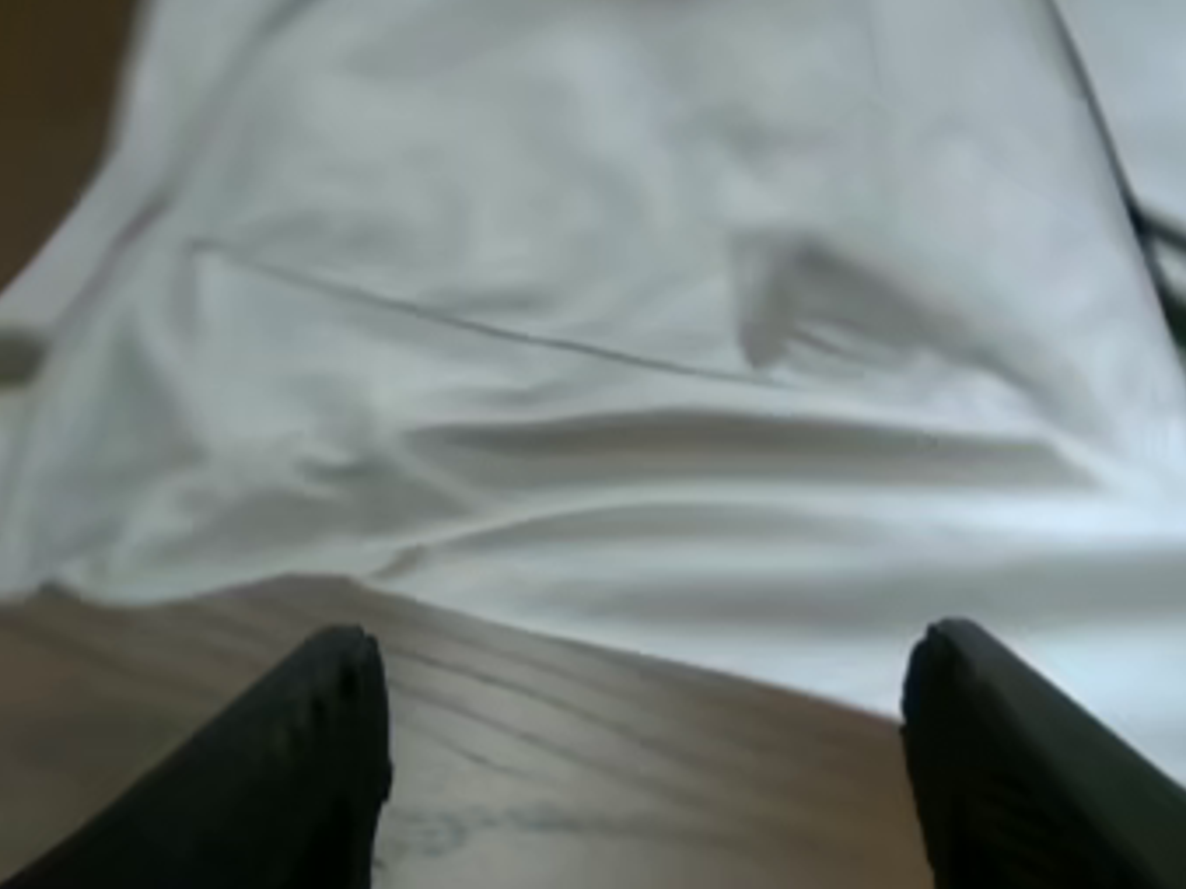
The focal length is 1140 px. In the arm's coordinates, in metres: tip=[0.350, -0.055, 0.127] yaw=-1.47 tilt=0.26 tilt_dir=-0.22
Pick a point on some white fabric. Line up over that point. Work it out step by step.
White fabric: at (582, 299)
Where the gripper would land: (590, 312)
Gap right in the image ≈ -0.001 m
Gap up in the image ≈ 0.003 m
Image right, in the arm's axes = (cos(yaw), sin(yaw)) = (cos(-1.47), sin(-1.47)) = (0.101, -0.995)
Image up, in the arm's axes = (-sin(yaw), cos(yaw)) = (0.995, 0.101)
Move = gap right · image right + gap up · image up = -0.001 · (0.101, -0.995) + 0.003 · (0.995, 0.101) = (0.003, 0.001) m
Target = tip + move = (0.350, -0.055) + (0.003, 0.001) = (0.353, -0.054) m
Distance to move = √(0.003² + 0.001²) = 0.003 m
Already lined up (within 0.02 m)? 0.003 < 0.02, so yes
